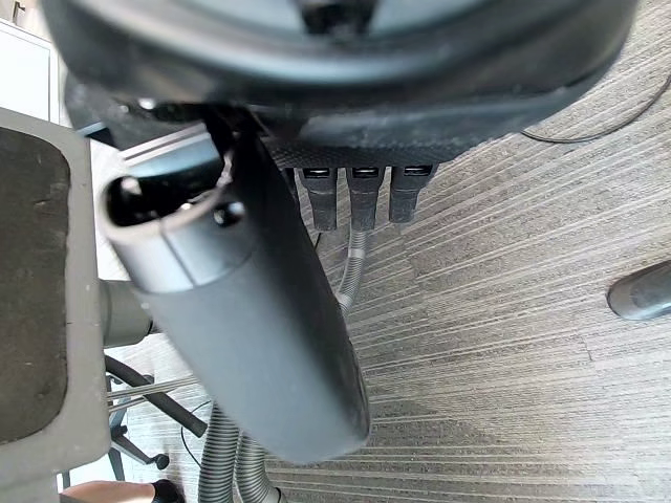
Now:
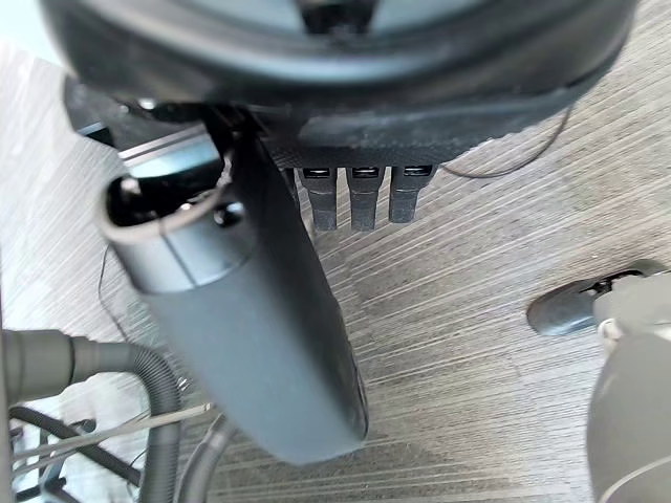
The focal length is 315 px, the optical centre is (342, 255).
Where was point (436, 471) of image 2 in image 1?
[488, 451]
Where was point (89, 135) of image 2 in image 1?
on the gripper
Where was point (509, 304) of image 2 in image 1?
[586, 284]
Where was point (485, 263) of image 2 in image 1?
[563, 238]
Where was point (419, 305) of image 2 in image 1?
[481, 282]
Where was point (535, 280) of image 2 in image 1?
[620, 258]
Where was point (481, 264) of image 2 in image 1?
[558, 239]
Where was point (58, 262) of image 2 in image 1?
hidden
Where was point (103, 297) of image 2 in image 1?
hidden
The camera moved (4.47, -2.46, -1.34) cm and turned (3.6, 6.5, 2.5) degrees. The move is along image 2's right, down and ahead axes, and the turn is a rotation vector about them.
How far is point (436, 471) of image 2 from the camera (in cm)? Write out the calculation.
Match in image 1: (488, 451)
Lens distortion: small
Corrected for the turn = (488, 451) rotated by (-3.6, -6.5, -2.5) degrees = (460, 464)
Parallax in x = 460 - 436 = 24 px
Pixels from centre = 460 - 342 = 118 px
Depth = (focal length * move right - pixels from centre * move ahead) / parallax = (315 * 4.47 - 118 * (-1.34)) / 24 = (1408.05 - (-158.12)) / 24 = 1566.17 / 24 = 65.3 cm
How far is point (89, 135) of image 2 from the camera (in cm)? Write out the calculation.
Match in image 1: it moves with the camera, so can't triangulate
Estimated depth ~ 5.5 cm
